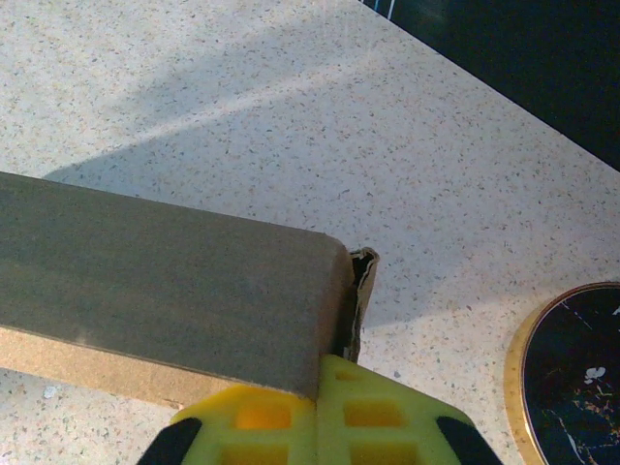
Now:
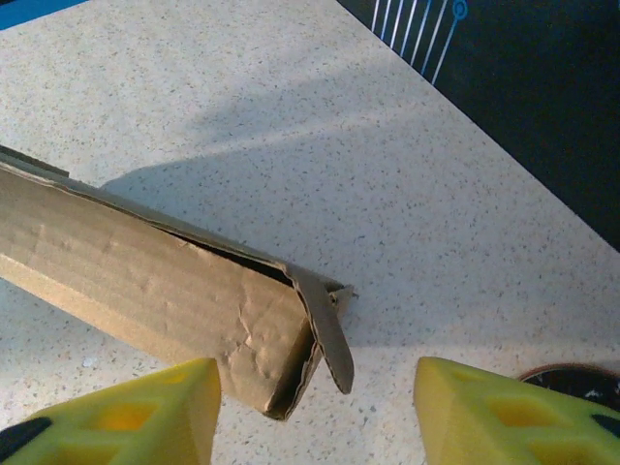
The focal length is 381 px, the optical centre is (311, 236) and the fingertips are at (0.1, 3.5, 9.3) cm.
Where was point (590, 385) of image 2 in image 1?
[612, 302]
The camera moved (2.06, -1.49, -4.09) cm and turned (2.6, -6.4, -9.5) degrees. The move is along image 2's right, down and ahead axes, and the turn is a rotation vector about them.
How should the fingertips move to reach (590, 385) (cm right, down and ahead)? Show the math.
Same point in image 1: (612, 302)
Lens distortion: small
Without the rotation = (612, 302) rotated by (-2.6, 6.4, 9.5) degrees = (674, 386)
Shift in x = 674 - 590 = 84 px
Pixels from centre = 674 - 311 = 363 px
Depth = (focal length * move right - pixels from centre * move ahead) / shift = (381 * 2.06 - 363 * (-4.09)) / 84 = (784.86 - (-1484.67)) / 84 = 2269.53 / 84 = 27.0 cm
Right of the camera: about 20.1 cm
Down from the camera: about 10.7 cm
Offset = (right, down, depth) - fingertips = (20.1, 10.7, 27.0) - (0.1, 3.5, 9.3) = (20.0, 7.2, 17.7) cm
Between the fingers? no
